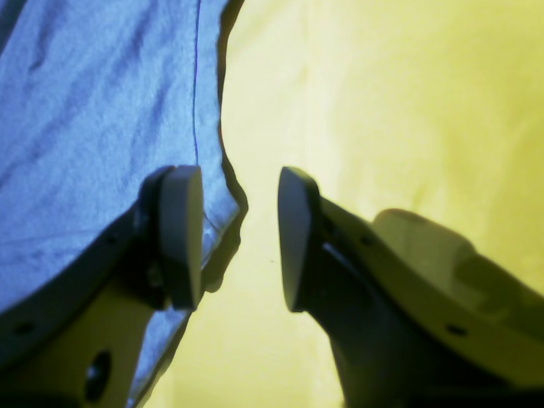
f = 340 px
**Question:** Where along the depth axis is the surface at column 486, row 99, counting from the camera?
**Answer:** 0.153 m.

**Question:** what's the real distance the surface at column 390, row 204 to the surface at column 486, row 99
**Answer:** 0.057 m.

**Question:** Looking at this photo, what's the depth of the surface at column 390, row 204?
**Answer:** 0.164 m.

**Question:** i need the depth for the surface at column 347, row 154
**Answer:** 0.175 m.

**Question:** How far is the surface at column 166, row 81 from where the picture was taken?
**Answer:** 0.231 m.

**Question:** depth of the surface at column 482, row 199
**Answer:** 0.149 m.

